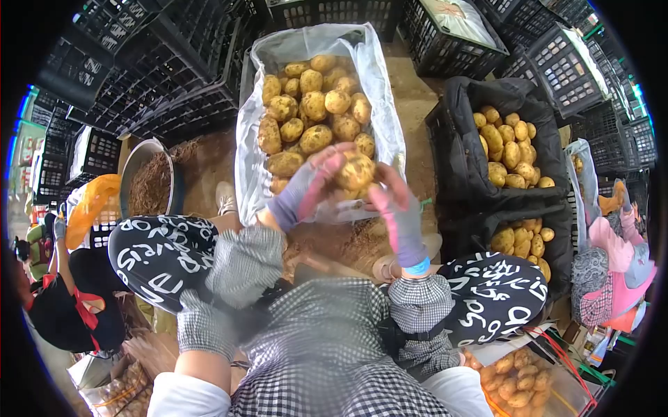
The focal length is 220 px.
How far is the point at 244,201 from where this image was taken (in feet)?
1.361

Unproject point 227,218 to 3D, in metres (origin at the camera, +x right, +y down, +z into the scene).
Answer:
(-0.332, 0.017, 0.582)

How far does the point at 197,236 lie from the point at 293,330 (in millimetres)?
275

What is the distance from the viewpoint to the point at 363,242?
0.702m

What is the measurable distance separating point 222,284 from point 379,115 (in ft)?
1.457

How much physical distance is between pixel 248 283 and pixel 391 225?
0.223 meters

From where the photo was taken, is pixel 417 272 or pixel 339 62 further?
pixel 339 62

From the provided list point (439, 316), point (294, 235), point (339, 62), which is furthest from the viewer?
point (294, 235)

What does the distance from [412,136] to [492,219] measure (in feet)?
1.439

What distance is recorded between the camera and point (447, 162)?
56.3 cm

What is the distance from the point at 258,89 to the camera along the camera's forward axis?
0.431 meters

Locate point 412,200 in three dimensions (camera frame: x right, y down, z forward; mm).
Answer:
(117, -20, 326)

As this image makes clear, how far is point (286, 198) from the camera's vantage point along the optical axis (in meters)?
0.301

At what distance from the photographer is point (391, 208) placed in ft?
1.029

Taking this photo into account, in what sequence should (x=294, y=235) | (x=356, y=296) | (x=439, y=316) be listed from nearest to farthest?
(x=439, y=316)
(x=356, y=296)
(x=294, y=235)

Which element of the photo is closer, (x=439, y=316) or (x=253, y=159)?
(x=439, y=316)

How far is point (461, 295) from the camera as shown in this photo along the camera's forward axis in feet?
1.106

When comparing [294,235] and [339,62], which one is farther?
[294,235]

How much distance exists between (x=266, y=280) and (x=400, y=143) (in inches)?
14.28

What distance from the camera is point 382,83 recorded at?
0.424m

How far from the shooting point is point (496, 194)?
42.2 cm

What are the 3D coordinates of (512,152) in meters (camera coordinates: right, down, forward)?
(0.554, -0.193, 0.495)

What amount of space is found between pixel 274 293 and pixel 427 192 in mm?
598
